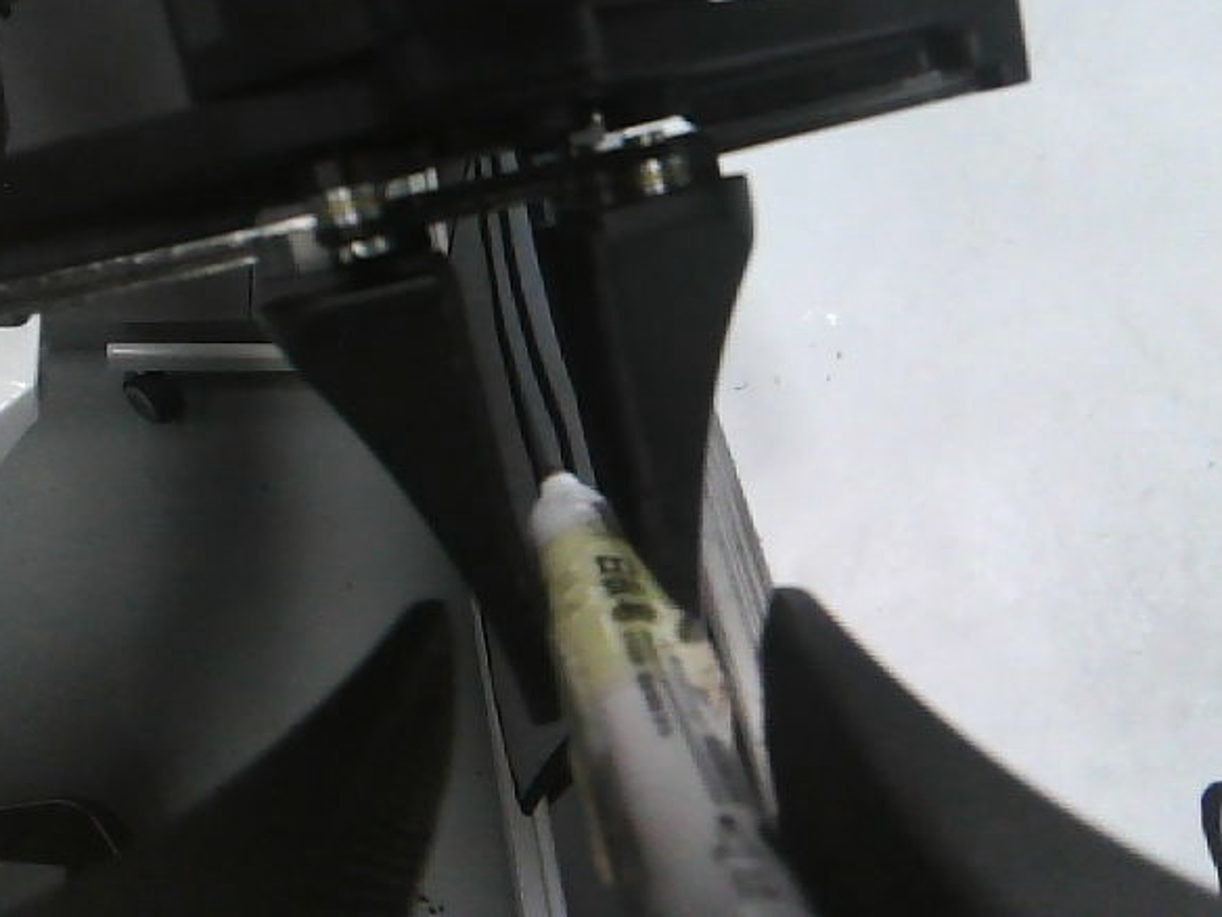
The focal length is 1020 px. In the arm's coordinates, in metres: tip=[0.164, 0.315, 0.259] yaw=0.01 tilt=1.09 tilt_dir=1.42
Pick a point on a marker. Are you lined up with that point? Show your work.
Marker: at (655, 761)
Going straight down, the gripper lands at: (612, 683)
Gap right in the picture ~ 0.002 m
Gap up in the picture ~ -0.011 m
Picture right, in the arm's axes = (cos(yaw), sin(yaw)) = (cos(0.01), sin(0.01)) = (1.000, 0.010)
Picture up, in the arm's axes = (-sin(yaw), cos(yaw)) = (-0.010, 1.000)
Move = gap right * picture right + gap up * picture up = 0.002 * (1.000, 0.010) + (-0.011) * (-0.010, 1.000) = (0.002, -0.011) m
Target = tip + move = (0.164, 0.315) + (0.002, -0.011) = (0.166, 0.304) m
Distance to move = sqrt(0.002**2 + (-0.011)**2) = 0.011 m
Lined up (within 0.02 m)? 0.011 < 0.02, so yes
